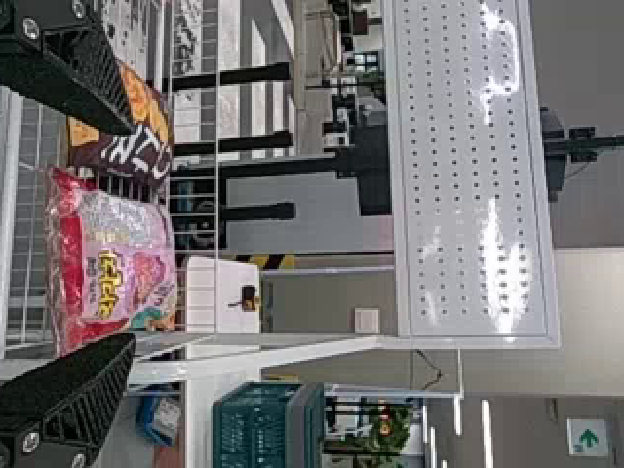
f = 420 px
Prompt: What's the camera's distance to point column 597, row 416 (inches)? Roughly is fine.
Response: Approximately 109 in

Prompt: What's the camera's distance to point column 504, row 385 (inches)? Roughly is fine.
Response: Approximately 80 in

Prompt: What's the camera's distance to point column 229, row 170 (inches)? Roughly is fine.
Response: Approximately 62 in

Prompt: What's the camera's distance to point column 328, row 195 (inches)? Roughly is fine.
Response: Approximately 81 in

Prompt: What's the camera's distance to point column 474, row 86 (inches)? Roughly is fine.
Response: Approximately 23 in

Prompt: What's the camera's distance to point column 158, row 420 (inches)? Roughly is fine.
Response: Approximately 84 in

